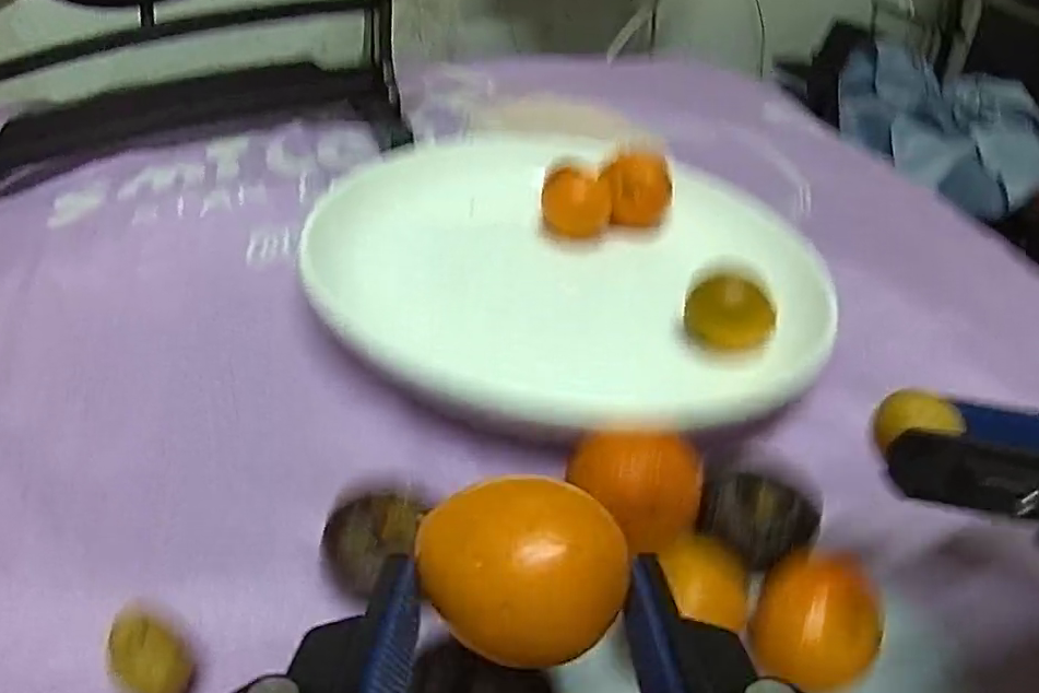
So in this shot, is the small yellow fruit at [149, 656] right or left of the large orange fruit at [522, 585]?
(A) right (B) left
(B)
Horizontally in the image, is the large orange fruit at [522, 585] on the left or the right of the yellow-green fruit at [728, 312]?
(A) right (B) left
(B)
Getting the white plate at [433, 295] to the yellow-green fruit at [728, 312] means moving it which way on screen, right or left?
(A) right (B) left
(A)
